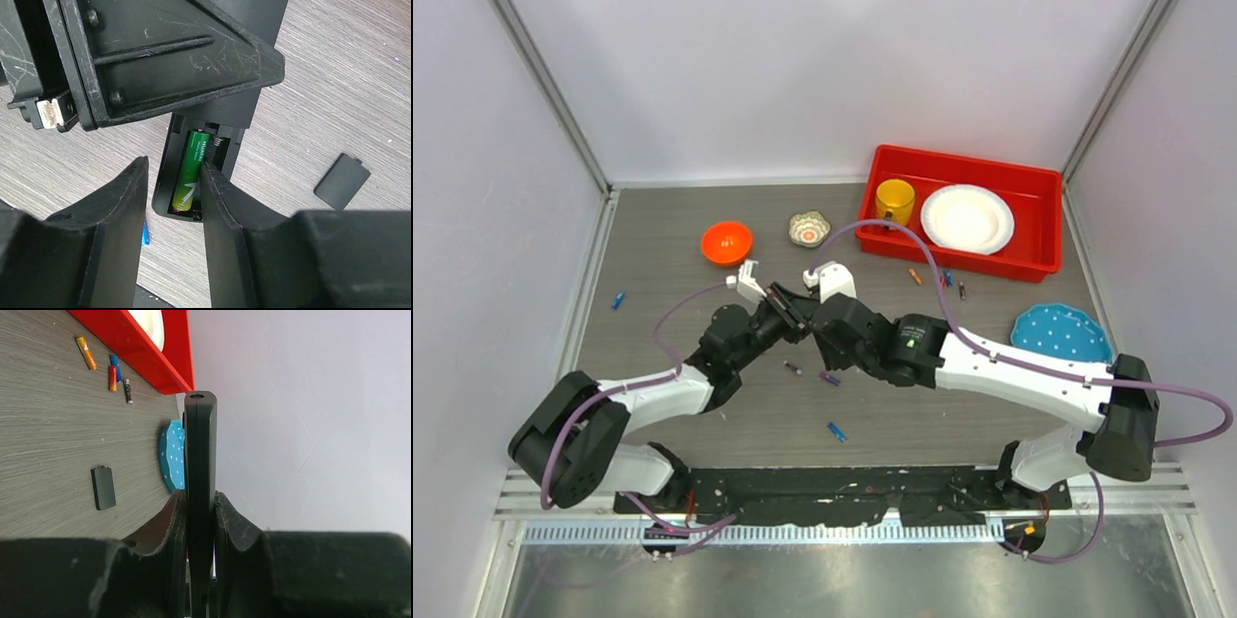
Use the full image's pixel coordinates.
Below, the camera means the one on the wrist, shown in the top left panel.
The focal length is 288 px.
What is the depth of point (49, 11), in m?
0.091
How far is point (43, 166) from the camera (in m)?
0.328
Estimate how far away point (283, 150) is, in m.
0.320
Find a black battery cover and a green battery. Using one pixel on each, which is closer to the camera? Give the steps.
Black battery cover: pixel (341, 181), depth ≈ 31.4 cm
Green battery: pixel (191, 169), depth ≈ 14.0 cm
Compare the depths: 14.0 < 31.4
Closer: green battery
